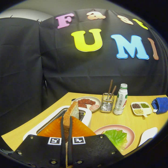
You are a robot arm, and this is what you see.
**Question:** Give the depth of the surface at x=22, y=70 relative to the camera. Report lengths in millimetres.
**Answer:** Roughly 587 mm from the viewpoint.

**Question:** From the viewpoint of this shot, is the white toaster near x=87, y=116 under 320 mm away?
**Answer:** yes

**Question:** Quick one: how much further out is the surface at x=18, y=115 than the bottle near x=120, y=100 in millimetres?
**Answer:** Looks like 153 mm.

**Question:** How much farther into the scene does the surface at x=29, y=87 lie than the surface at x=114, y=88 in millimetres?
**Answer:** Around 216 mm deeper.

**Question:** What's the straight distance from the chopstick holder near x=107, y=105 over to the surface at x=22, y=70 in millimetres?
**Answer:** Somewhere around 838 mm.

